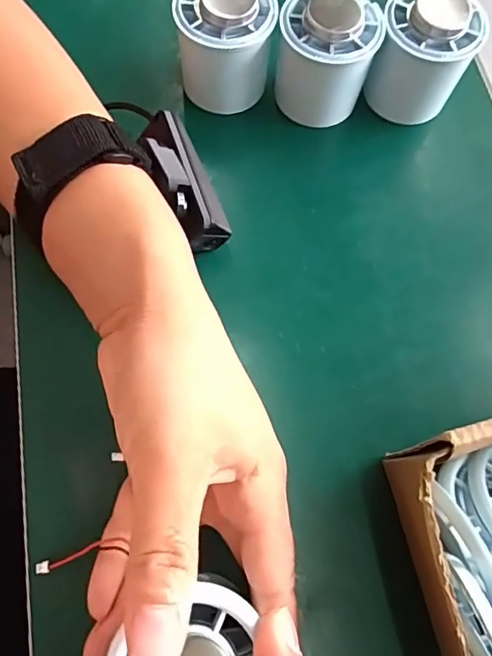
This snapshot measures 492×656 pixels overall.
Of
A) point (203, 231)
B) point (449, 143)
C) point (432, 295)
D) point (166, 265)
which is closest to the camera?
point (166, 265)

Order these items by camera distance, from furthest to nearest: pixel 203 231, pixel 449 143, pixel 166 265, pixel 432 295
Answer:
pixel 449 143 > pixel 432 295 > pixel 203 231 > pixel 166 265

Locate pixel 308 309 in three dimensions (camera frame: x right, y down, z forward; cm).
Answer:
(3.4, -1.0, 26.9)

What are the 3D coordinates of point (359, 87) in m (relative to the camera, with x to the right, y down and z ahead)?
(0.064, -0.136, 0.282)

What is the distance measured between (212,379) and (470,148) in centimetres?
23.3

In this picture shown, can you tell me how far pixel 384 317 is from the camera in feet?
0.882

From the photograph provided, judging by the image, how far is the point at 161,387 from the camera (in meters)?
0.167

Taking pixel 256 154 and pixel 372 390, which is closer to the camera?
pixel 372 390

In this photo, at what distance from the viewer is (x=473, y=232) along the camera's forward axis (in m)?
0.290

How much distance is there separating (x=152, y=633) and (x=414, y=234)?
23.5 centimetres

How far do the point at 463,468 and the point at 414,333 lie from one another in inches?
2.90

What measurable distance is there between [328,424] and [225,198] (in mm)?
141

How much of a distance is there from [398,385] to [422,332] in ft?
0.108

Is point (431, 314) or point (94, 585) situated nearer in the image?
point (94, 585)

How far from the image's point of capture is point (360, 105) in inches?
11.85

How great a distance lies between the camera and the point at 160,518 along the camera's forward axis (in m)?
0.154

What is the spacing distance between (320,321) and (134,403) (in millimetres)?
129

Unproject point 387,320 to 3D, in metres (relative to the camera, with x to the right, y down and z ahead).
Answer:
(0.076, -0.004, 0.268)

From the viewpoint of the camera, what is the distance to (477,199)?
29.7 cm

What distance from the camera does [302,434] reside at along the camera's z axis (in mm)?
249

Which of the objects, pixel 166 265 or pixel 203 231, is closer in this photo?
pixel 166 265

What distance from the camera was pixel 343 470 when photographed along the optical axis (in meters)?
0.243

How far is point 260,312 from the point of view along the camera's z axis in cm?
26.7
